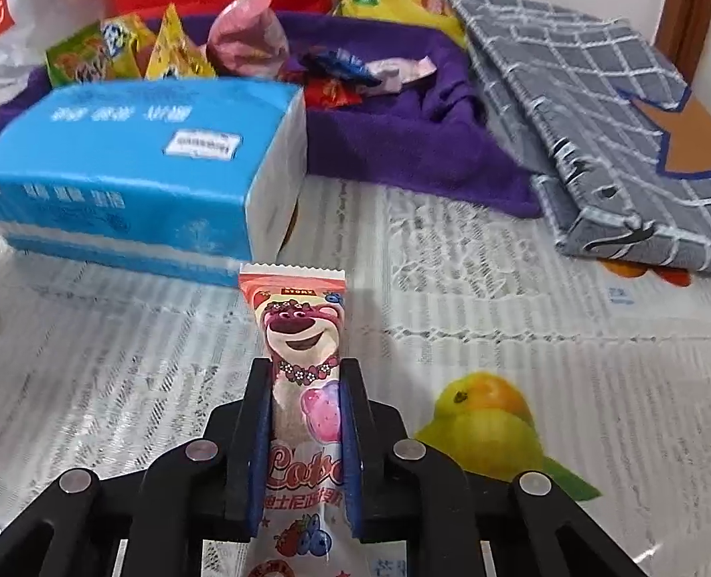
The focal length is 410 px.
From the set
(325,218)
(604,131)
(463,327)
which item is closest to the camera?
(463,327)

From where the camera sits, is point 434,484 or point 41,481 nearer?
point 434,484

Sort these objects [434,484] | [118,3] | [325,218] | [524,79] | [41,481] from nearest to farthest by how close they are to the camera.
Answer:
1. [434,484]
2. [41,481]
3. [325,218]
4. [524,79]
5. [118,3]

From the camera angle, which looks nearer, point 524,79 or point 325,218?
point 325,218

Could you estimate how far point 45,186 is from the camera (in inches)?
4.93

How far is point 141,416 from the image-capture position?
0.128 meters

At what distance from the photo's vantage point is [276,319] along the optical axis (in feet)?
0.412

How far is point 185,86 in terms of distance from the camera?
0.160 m

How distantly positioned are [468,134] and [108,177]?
0.545ft

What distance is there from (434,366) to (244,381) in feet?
0.232

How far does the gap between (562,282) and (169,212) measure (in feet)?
0.580

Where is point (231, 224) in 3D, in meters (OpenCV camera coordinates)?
(-0.040, -0.021, 0.130)

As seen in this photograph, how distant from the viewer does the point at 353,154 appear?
20.6 cm

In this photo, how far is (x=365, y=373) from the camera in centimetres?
14.9

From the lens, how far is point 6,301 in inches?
5.79

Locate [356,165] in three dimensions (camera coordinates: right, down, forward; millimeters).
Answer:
(1, -64, 211)

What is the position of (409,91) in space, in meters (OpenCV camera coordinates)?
(0.042, -0.139, 0.270)

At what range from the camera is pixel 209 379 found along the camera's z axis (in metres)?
0.141

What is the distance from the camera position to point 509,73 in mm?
229

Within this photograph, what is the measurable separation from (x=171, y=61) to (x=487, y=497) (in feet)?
0.799

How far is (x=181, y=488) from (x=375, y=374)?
0.306 ft

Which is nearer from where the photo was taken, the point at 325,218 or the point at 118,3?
the point at 325,218

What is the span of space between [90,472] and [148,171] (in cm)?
10.1
